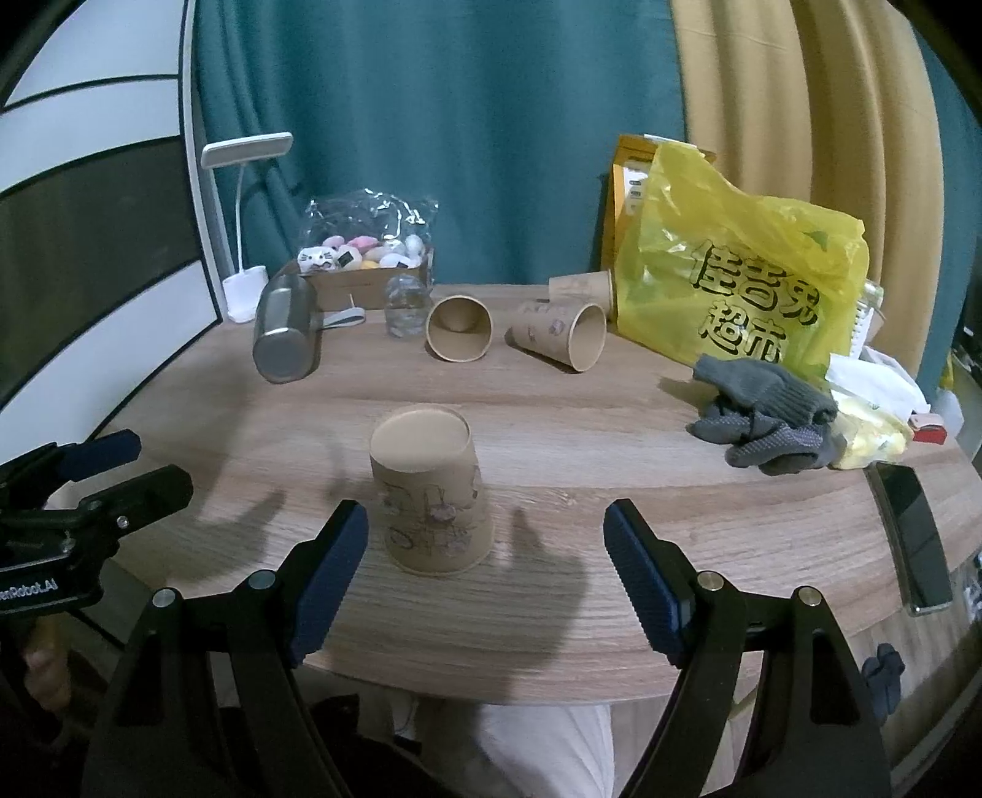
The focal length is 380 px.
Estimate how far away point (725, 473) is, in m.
0.254
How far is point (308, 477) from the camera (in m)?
0.271
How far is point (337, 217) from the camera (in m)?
0.524
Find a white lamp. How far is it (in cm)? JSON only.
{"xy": [243, 289], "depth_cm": 55.8}
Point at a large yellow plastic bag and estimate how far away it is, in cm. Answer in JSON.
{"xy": [724, 272], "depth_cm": 34.8}
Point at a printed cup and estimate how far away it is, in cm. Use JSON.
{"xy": [568, 331], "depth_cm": 34.8}
